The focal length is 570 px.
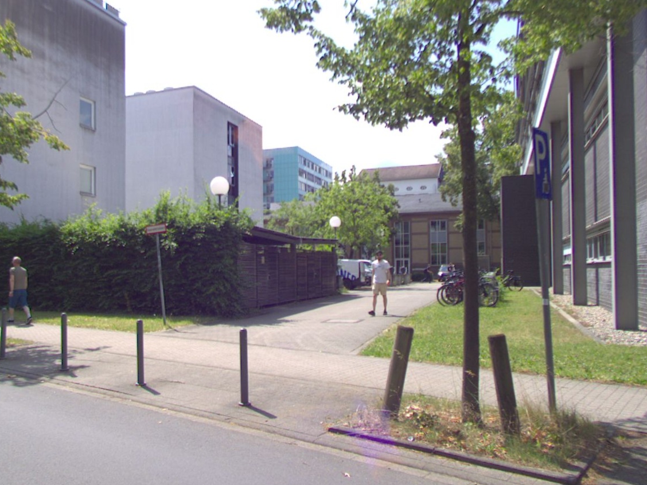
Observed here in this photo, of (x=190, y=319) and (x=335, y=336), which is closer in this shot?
(x=335, y=336)

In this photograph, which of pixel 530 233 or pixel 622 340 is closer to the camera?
pixel 622 340

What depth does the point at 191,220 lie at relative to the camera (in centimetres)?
1568

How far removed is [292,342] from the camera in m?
10.5

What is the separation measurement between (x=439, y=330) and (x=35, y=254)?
12.8 metres

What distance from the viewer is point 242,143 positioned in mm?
51815

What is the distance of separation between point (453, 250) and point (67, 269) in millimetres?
55848

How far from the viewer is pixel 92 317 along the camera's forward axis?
15239mm

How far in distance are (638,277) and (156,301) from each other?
11.7 meters

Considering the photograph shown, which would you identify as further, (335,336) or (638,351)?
(335,336)

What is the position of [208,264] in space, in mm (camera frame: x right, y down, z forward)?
(-3209, 596, 15583)

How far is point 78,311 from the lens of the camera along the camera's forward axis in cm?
1704

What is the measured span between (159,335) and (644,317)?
32.7 ft

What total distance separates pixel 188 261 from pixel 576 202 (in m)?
16.0

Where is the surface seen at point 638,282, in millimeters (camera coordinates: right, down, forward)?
(6281, 795, 12488)

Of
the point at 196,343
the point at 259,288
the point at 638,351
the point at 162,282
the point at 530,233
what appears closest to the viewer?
the point at 638,351

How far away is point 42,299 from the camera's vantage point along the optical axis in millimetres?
19346

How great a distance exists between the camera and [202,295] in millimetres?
15716

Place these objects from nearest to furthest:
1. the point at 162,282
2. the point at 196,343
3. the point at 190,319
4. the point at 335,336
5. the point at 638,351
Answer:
the point at 638,351 → the point at 196,343 → the point at 335,336 → the point at 190,319 → the point at 162,282

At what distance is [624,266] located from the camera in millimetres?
15168

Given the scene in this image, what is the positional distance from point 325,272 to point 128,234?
12.8m

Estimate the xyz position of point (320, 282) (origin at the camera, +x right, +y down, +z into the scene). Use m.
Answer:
(-0.20, 1.76, 25.64)

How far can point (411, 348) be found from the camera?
9.80 m
